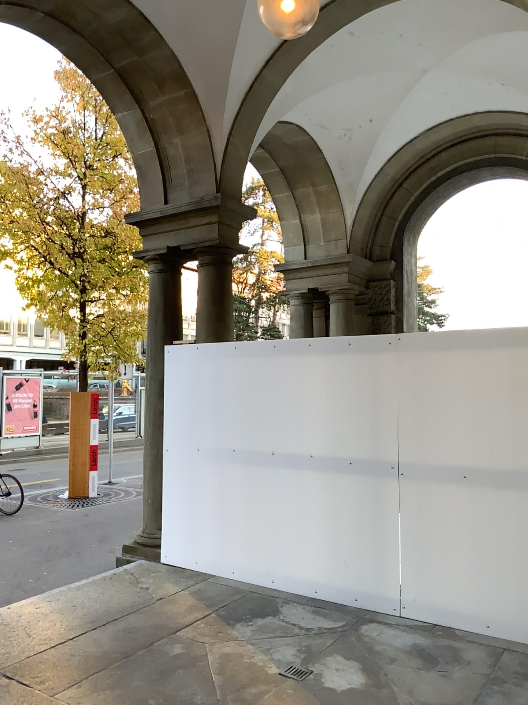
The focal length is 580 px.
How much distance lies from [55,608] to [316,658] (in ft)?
6.83

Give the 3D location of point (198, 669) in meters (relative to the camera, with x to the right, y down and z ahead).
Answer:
(-0.38, 1.91, 3.44)

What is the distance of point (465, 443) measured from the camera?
4.16 meters

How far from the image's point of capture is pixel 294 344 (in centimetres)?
497

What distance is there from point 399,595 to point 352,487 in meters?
0.84

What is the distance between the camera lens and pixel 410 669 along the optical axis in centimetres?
345

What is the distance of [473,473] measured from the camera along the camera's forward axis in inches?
162

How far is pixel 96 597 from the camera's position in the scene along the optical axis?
4633 mm

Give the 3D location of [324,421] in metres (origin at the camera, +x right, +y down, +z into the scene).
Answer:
(0.51, 0.63, 4.79)

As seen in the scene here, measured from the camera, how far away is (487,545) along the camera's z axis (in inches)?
158

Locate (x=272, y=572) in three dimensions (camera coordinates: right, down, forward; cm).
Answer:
(8, 191, 489)

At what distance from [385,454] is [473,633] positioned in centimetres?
132

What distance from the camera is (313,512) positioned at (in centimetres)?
477

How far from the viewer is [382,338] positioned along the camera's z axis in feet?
15.1

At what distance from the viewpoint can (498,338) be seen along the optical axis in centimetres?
410
